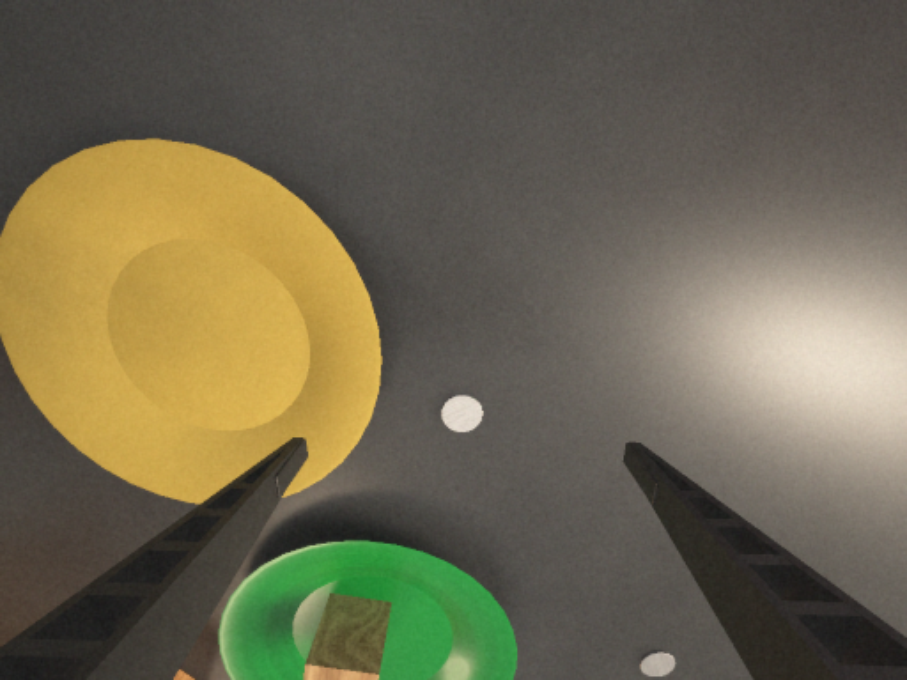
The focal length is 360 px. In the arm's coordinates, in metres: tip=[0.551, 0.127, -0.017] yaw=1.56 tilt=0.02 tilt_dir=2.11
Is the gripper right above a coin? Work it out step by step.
Coin: pixel (461, 413)
Where the gripper would land: (461, 374)
Error right in the picture ≈ 0.000 m
Error up in the picture ≈ -0.021 m
Picture right, in the arm's axes = (cos(yaw), sin(yaw)) = (cos(1.56), sin(1.56)) = (0.011, 1.000)
Picture up, in the arm's axes = (-sin(yaw), cos(yaw)) = (-1.000, 0.011)
Move = error right × picture right + error up × picture up = 0.000 × (0.011, 1.000) + (-0.021) × (-1.000, 0.011) = (0.021, 0.000) m
New position = tip + move = (0.551, 0.127) + (0.021, 0.000) = (0.572, 0.127) m
Distance to move = √(0.021² + 0.000²) = 0.021 m
Lined up (within 0.02 m)? 0.021 ≥ 0.02, so no
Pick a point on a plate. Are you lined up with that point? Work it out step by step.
Plate: pixel (185, 317)
Where the gripper would land: (461, 374)
Error right in the picture ≈ -0.134 m
Error up in the picture ≈ 0.032 m
Picture right, in the arm's axes = (cos(yaw), sin(yaw)) = (cos(1.56), sin(1.56)) = (0.011, 1.000)
Picture up, in the arm's axes = (-sin(yaw), cos(yaw)) = (-1.000, 0.011)
Move = error right × picture right + error up × picture up = -0.134 × (0.011, 1.000) + 0.032 × (-1.000, 0.011) = (-0.033, -0.134) m
New position = tip + move = (0.551, 0.127) + (-0.033, -0.134) = (0.518, -0.007) m
Distance to move = √((-0.033)² + (-0.134)²) = 0.138 m
Lined up (within 0.02 m)? 0.138 ≥ 0.02, so no
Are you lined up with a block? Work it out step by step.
Block: pixel (349, 640)
Where the gripper would land: (461, 374)
Error right in the picture ≈ -0.062 m
Error up in the picture ≈ -0.149 m
Picture right, in the arm's axes = (cos(yaw), sin(yaw)) = (cos(1.56), sin(1.56)) = (0.011, 1.000)
Picture up, in the arm's axes = (-sin(yaw), cos(yaw)) = (-1.000, 0.011)
Move = error right × picture right + error up × picture up = -0.062 × (0.011, 1.000) + (-0.149) × (-1.000, 0.011) = (0.148, -0.064) m
New position = tip + move = (0.551, 0.127) + (0.148, -0.064) = (0.699, 0.063) m
Distance to move = √(0.148² + (-0.064)²) = 0.161 m
Lined up (within 0.02 m)? 0.161 ≥ 0.02, so no
